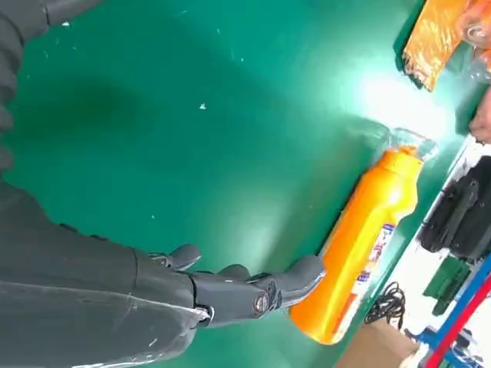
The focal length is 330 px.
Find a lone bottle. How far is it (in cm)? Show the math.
Position in the image: (364, 238)
Edges: (310, 338), (414, 145)
Size in pixels = √((414 − 310)² + (338 − 145)²) = 219 px
Physical size ≈ 28.4 cm
Depth = focal length × physical size / size in pixels = 330 × 28.4 / 219 = 42.8 cm
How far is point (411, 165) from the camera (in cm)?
41.6
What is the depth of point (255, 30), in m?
0.246
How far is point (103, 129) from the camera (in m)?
0.205
